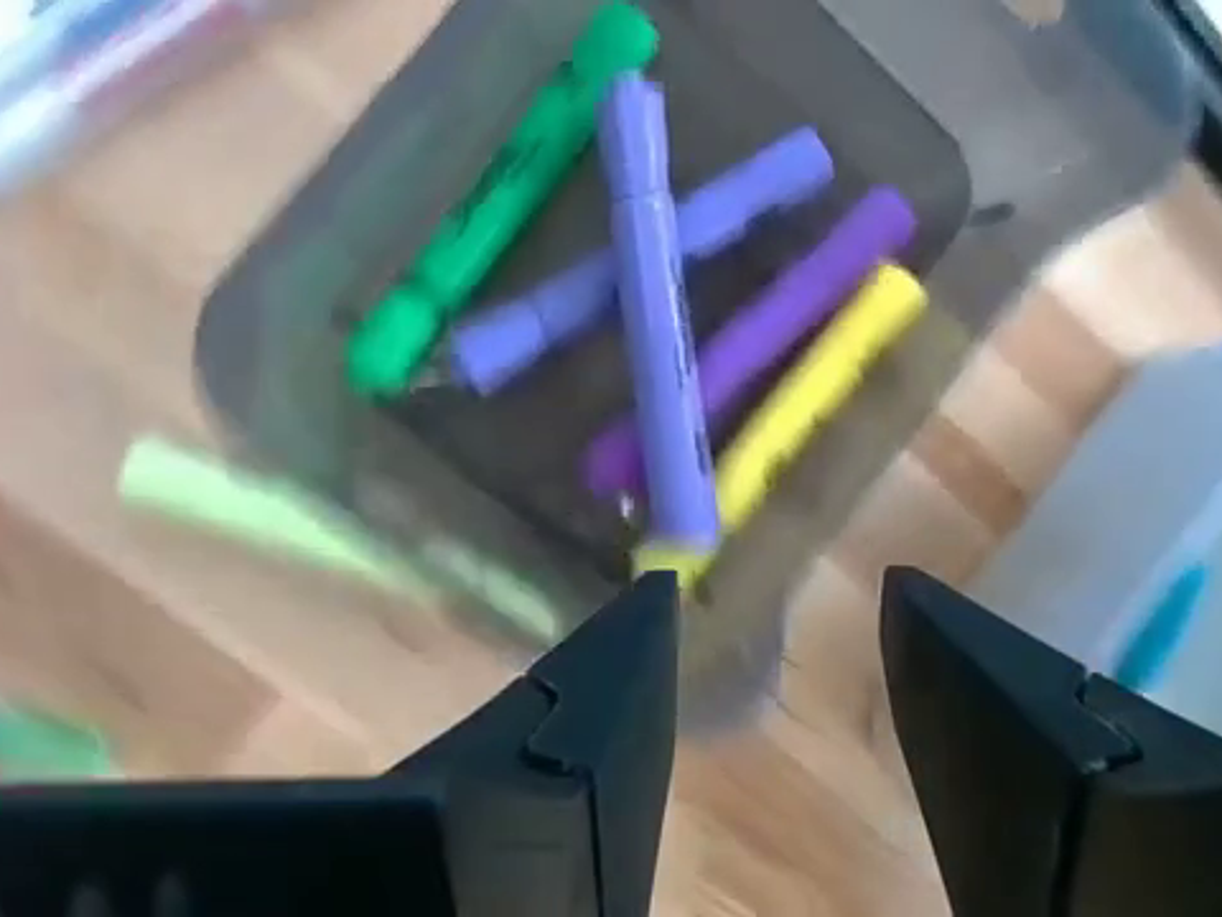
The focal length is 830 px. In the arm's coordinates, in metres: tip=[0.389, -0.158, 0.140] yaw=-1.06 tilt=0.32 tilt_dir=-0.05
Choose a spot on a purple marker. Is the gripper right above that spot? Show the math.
Purple marker: pixel (650, 334)
Going straight down, the gripper lands at: (681, 495)
Offset right in the image ≈ -0.008 m
Offset up in the image ≈ 0.040 m
Image right, in the arm's axes = (cos(yaw), sin(yaw)) = (cos(-1.06), sin(-1.06)) = (0.489, -0.872)
Image up, in the arm's axes = (-sin(yaw), cos(yaw)) = (0.872, 0.489)
Move = offset right · image right + offset up · image up = -0.008 · (0.489, -0.872) + 0.040 · (0.872, 0.489) = (0.031, 0.027) m
Target = tip + move = (0.389, -0.158) + (0.031, 0.027) = (0.420, -0.131) m
Length of the move = √(0.031² + 0.027²) = 0.041 m
Lined up (within 0.02 m)? 0.041 ≥ 0.02, so no
